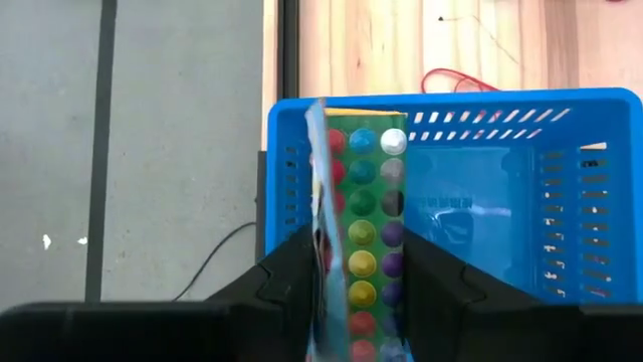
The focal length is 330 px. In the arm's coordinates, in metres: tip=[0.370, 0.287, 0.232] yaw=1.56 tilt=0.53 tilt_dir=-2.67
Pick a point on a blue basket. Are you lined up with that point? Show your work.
Blue basket: at (503, 169)
Where the gripper would land: (354, 240)
Gap right in the picture ~ 0.070 m
Gap up in the picture ~ 0.036 m
Picture right, in the arm's axes = (cos(yaw), sin(yaw)) = (cos(1.56), sin(1.56)) = (0.011, 1.000)
Picture up, in the arm's axes = (-sin(yaw), cos(yaw)) = (-1.000, 0.011)
Move = gap right * picture right + gap up * picture up = 0.070 * (0.011, 1.000) + 0.036 * (-1.000, 0.011) = (-0.035, 0.070) m
New position = tip + move = (0.370, 0.287) + (-0.035, 0.070) = (0.335, 0.357) m
Distance to move = sqrt((-0.035)**2 + 0.070**2) = 0.078 m
Lined up (within 0.02 m)? 0.078 >= 0.02, so no
